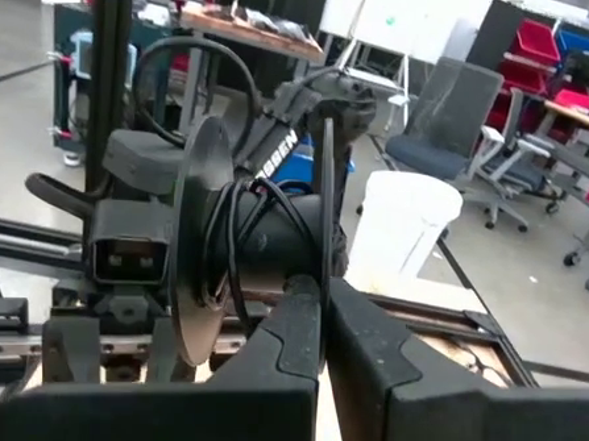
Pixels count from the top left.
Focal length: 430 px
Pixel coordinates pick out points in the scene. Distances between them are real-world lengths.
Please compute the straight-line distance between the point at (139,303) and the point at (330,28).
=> 488.7 cm
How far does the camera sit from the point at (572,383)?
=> 207.5 cm
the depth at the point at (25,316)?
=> 24.7 cm
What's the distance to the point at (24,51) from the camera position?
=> 416.4 cm
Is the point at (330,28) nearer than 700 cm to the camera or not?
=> Yep
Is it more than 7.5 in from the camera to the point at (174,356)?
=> Yep
